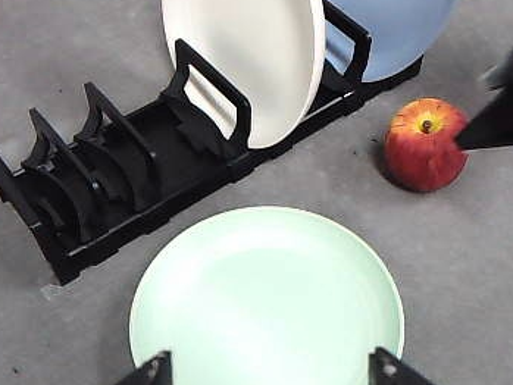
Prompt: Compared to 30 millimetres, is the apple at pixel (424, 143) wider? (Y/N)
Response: Y

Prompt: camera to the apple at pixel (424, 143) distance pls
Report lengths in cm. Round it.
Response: Roughly 54 centimetres from the viewpoint.

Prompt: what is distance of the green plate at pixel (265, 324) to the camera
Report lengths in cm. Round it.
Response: The camera is 51 centimetres from the green plate at pixel (265, 324).

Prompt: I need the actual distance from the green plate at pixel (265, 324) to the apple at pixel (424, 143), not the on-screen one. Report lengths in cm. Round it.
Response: They're about 19 centimetres apart.

